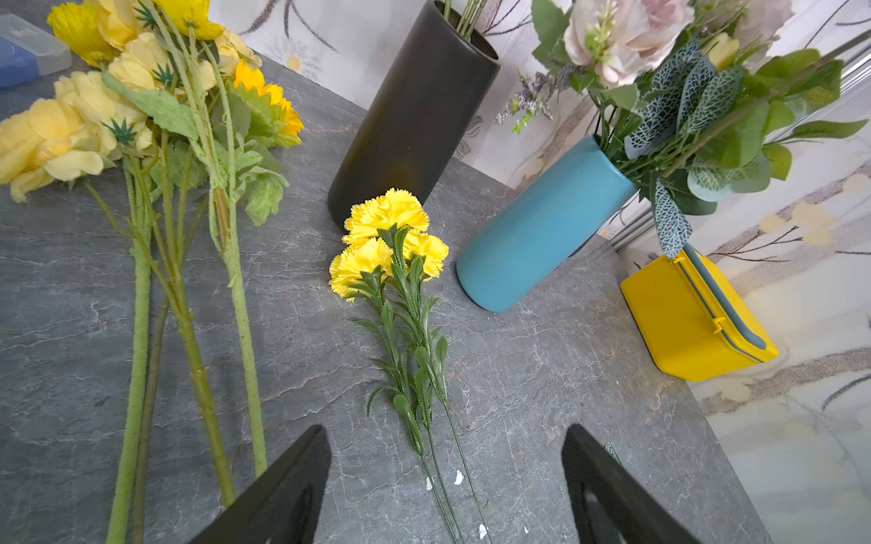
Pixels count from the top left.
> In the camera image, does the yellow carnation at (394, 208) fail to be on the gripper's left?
no
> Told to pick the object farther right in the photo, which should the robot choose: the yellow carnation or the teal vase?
the teal vase
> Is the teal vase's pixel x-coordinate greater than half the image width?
yes
